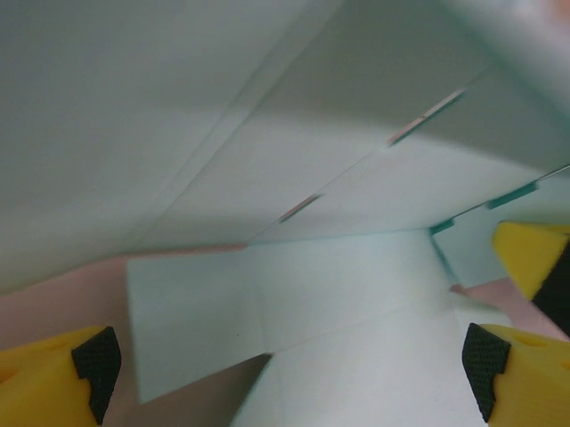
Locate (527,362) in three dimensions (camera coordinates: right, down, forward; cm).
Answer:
(4.9, 3.0, 7.0)

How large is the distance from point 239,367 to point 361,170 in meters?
0.082

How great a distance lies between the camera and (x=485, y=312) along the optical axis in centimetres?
24.2

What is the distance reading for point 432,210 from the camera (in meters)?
0.179

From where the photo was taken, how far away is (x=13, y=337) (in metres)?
0.093

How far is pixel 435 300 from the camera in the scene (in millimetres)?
210

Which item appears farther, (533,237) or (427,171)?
(533,237)

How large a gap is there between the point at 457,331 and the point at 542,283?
0.226 ft

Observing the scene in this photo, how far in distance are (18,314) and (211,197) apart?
0.062 m

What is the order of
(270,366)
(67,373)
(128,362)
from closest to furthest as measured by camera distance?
(67,373)
(128,362)
(270,366)

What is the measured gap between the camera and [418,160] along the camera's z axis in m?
0.110

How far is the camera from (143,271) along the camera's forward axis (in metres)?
0.113

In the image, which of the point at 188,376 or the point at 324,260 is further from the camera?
the point at 324,260

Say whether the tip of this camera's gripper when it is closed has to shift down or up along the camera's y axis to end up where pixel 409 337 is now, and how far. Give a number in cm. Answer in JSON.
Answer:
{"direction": "down", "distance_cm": 3.2}

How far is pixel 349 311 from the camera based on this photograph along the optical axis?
16.6cm

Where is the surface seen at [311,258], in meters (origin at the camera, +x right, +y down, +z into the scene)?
(0.012, 0.021, 0.161)

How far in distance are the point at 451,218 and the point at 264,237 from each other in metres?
0.128

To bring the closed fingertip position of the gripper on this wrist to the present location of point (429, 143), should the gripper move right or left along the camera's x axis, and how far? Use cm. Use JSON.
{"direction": "right", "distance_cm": 4.0}

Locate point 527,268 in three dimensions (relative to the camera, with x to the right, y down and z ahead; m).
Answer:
(0.117, 0.027, 0.168)

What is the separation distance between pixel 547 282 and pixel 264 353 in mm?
133

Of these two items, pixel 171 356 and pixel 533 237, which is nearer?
pixel 171 356

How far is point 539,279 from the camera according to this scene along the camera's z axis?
0.161 metres

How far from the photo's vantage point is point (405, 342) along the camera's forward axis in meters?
0.184

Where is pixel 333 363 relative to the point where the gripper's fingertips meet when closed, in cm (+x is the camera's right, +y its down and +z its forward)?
(1.9, 3.0, 5.8)

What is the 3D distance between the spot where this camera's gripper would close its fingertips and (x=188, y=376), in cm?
4.3

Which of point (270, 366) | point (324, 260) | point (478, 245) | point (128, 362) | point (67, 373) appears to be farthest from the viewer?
point (478, 245)
